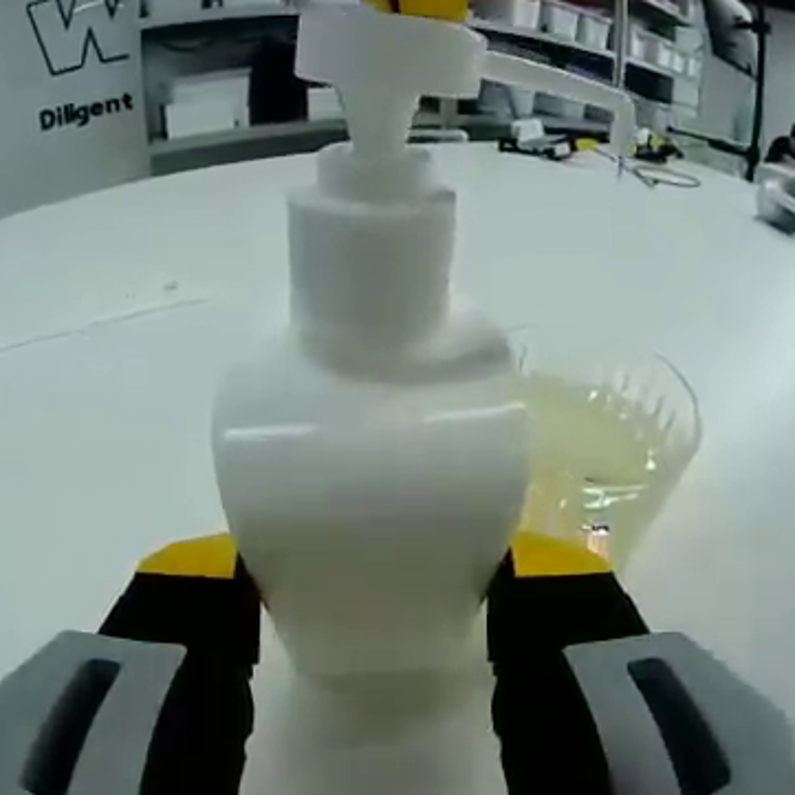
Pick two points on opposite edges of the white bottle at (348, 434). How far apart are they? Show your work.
Actual size: about 5.4 cm
Edges: (214, 434), (525, 434)
Size in pixels = 525 - 214 = 311 px
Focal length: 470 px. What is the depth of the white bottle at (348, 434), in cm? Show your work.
Depth = focal length * actual size / size in pixels = 470 * 5.4 / 311 = 8.2 cm
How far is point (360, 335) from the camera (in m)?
0.08
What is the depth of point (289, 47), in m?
2.04
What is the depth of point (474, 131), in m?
2.29
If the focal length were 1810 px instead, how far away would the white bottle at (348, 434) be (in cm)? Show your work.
Depth = focal length * actual size / size in pixels = 1810 * 5.4 / 311 = 31.4 cm
